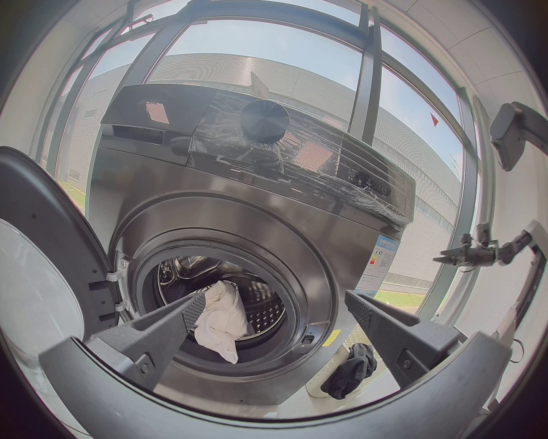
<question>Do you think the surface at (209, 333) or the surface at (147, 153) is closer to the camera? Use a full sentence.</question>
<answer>Measured from the camera, the closer of the surface at (209, 333) and the surface at (147, 153) is the surface at (147, 153).</answer>
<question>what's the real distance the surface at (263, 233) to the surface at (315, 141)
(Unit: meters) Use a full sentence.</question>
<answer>The surface at (263, 233) and the surface at (315, 141) sit about 0.146 meters from each other.</answer>
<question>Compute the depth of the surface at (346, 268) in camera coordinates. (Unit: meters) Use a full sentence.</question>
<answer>In camera coordinates, the surface at (346, 268) has a depth of 0.231 meters.</answer>
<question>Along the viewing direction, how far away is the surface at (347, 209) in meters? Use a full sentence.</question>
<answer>The camera is separated from the surface at (347, 209) by 0.205 meters.</answer>
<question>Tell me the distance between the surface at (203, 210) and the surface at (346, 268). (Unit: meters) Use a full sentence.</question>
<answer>A string stretched from the surface at (203, 210) to the surface at (346, 268) would measure 0.245 meters.</answer>
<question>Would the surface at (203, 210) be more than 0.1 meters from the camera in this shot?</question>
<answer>yep</answer>
